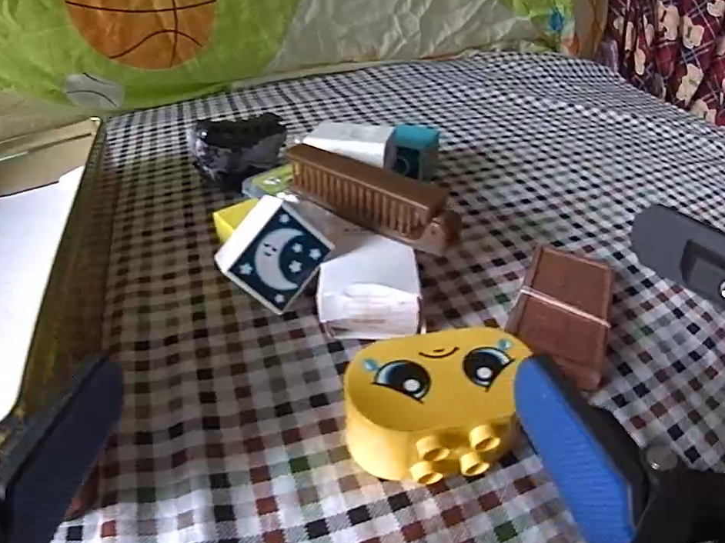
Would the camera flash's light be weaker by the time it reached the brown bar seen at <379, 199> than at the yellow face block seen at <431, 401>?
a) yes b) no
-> a
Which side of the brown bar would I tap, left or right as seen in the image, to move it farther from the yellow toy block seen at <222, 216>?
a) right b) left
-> b
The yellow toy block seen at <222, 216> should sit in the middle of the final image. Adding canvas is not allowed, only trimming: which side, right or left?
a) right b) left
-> a
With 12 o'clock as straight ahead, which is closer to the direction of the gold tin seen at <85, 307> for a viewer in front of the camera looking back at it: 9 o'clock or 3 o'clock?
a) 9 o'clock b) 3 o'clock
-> b
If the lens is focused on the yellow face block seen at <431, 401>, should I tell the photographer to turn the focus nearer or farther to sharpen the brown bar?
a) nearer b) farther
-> b
